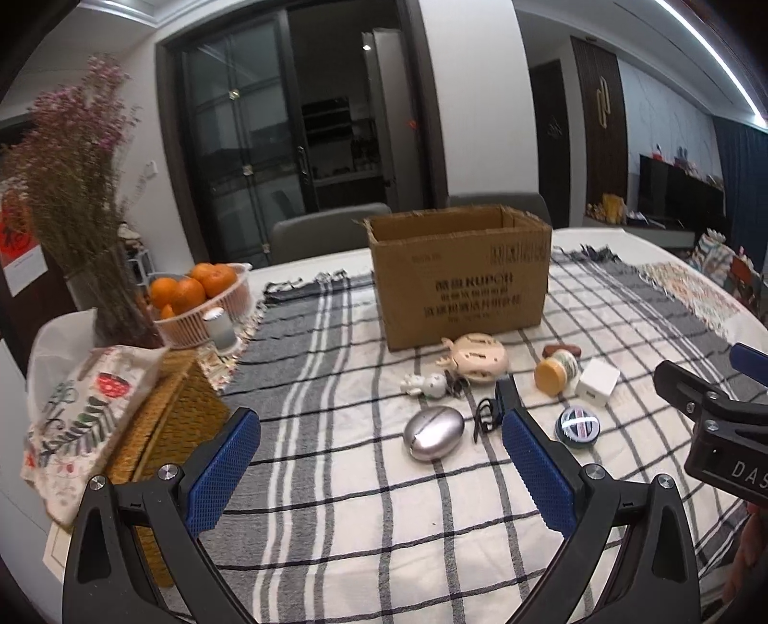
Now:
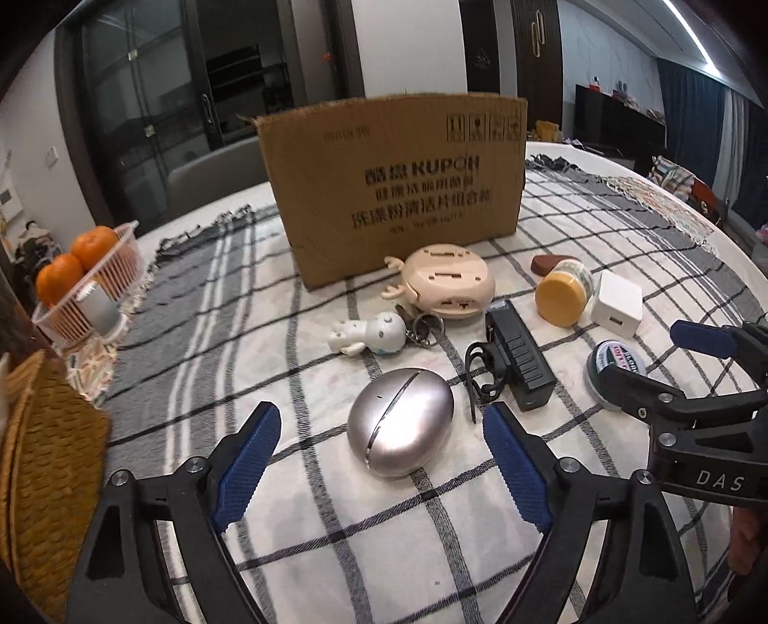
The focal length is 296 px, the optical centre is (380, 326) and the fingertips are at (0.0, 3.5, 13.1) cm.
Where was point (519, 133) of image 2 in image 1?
[543, 254]
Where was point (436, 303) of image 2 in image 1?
[467, 372]
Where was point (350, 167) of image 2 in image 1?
[426, 279]
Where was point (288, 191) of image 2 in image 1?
[386, 290]
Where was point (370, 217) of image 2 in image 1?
[436, 311]
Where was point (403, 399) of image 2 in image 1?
[436, 420]
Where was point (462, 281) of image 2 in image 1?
[485, 360]
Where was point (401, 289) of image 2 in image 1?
[448, 360]
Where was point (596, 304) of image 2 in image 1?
[578, 382]
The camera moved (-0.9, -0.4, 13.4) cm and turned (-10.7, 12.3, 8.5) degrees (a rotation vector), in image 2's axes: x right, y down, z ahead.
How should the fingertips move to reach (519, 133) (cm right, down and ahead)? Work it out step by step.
Same point in image 1: (543, 254)
Lens distortion: too large to triangulate
Depth ≈ 20.1 cm
Right of the camera ≈ 12.4 cm
Down from the camera ≈ -17.3 cm
Offset = (right, down, depth) − fingertips = (12.4, -17.3, 20.1) − (0.0, 3.5, 13.1) = (12.4, -20.8, 7.0) cm
Between the fingers? no
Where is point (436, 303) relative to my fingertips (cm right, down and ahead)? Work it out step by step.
Same point in image 1: (467, 372)
Lens distortion: too large to triangulate
Depth ≈ 19.4 cm
Right of the camera = (x − centre x) × depth / focal length = (436 − 380) × 19.4 / 296 = 3.7 cm
Down from the camera = (y − centre y) × depth / focal length = (303 − 326) × 19.4 / 296 = -1.5 cm
Offset = (right, down, depth) − fingertips = (3.7, -1.5, 19.4) − (0.0, 3.5, 13.1) = (3.7, -5.0, 6.3) cm
Between the fingers? no
